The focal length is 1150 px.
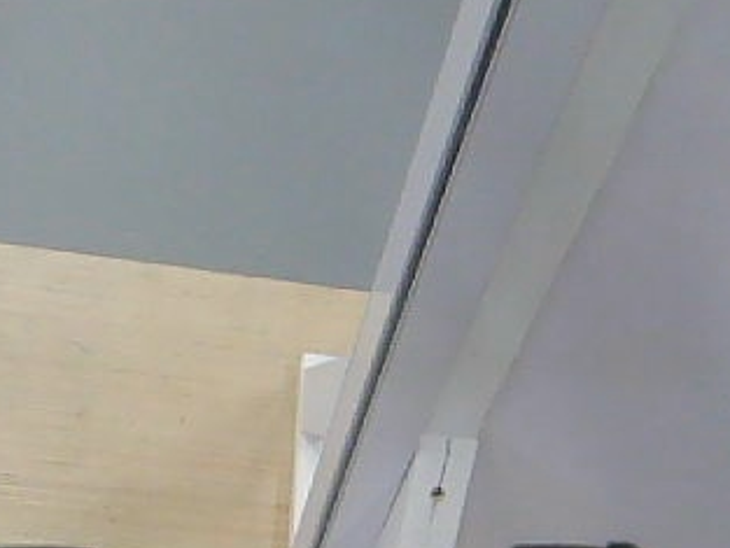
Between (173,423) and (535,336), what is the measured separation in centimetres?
76.3

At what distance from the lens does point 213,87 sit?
4.829ft

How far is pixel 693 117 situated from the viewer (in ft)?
1.478

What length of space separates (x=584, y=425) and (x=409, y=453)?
3.58 inches

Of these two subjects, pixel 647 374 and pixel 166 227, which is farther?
pixel 166 227

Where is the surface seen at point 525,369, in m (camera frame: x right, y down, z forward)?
(0.078, 0.046, 0.561)

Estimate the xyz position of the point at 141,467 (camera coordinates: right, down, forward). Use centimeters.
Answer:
(-23.4, 20.3, 119.4)

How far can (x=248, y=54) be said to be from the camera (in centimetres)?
148.0

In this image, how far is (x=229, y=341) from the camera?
4.390 feet

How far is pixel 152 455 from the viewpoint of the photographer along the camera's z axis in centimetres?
120.7

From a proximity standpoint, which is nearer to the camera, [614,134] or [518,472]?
[614,134]

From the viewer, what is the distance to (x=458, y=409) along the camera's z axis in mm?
581

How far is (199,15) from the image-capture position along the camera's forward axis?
142.1 cm

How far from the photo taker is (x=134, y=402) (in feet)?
4.100

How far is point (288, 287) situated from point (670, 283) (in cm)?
92.9

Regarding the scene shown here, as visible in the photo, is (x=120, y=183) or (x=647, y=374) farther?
(x=120, y=183)

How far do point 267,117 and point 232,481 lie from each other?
525mm

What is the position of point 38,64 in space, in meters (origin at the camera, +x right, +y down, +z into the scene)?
(-0.391, -0.252, 1.382)

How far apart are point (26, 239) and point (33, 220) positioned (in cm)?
3.0

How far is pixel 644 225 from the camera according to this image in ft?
1.614

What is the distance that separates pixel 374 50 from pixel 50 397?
0.707m

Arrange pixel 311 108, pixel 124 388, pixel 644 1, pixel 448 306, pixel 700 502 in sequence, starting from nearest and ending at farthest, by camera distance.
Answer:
pixel 644 1
pixel 448 306
pixel 700 502
pixel 124 388
pixel 311 108

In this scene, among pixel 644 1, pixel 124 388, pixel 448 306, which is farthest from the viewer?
pixel 124 388
